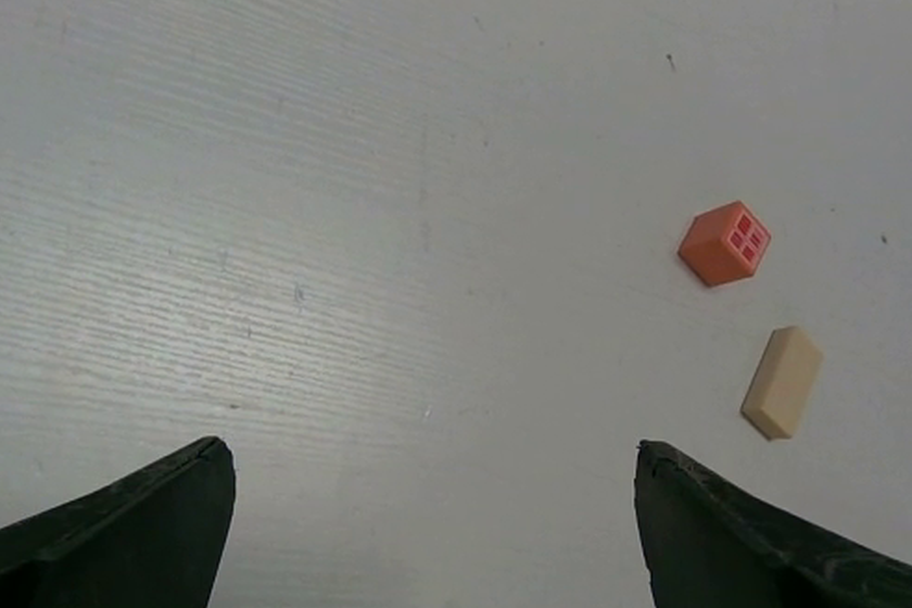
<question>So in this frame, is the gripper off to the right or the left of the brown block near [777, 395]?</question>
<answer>Left.</answer>
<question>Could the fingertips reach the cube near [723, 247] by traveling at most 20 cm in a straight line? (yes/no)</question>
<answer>No.</answer>
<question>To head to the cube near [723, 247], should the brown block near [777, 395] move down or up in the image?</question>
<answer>Up.</answer>
